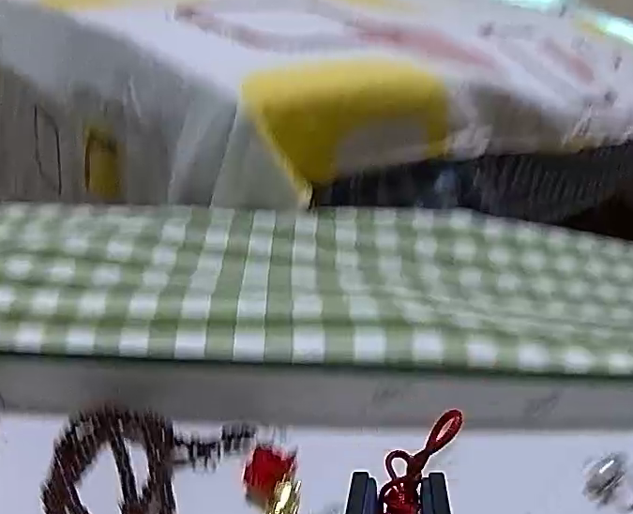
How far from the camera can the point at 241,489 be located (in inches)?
8.23

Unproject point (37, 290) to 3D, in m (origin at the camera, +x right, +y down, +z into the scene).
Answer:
(-0.158, 0.013, 0.298)

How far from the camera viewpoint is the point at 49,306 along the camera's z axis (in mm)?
289

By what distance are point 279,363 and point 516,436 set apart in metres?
0.113

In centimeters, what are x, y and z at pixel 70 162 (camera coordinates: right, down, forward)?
(-29.3, -11.9, 64.1)

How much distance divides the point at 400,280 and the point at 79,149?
43.2 centimetres

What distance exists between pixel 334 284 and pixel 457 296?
0.263ft

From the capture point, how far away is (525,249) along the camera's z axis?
1.392ft

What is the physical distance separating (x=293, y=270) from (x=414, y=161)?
21.9 cm

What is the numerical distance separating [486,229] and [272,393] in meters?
0.264

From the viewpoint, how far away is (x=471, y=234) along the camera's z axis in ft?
1.395

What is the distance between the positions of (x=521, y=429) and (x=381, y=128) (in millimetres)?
306

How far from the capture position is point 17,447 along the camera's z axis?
211mm

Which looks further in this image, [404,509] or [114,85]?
[114,85]

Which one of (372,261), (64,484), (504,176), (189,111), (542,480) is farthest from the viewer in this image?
(504,176)

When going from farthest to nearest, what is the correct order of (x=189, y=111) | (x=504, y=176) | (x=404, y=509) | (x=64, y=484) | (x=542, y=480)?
(x=504, y=176) → (x=189, y=111) → (x=542, y=480) → (x=64, y=484) → (x=404, y=509)

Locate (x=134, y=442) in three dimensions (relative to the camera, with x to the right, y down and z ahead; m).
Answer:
(-0.076, 0.072, 0.220)

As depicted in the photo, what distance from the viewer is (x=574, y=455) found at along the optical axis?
0.235 meters

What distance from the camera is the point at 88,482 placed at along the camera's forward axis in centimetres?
20.3

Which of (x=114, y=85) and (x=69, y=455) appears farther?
(x=114, y=85)

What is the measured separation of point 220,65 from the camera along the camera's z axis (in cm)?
44.6

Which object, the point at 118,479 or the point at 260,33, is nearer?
the point at 118,479

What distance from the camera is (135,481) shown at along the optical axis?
20.5 cm
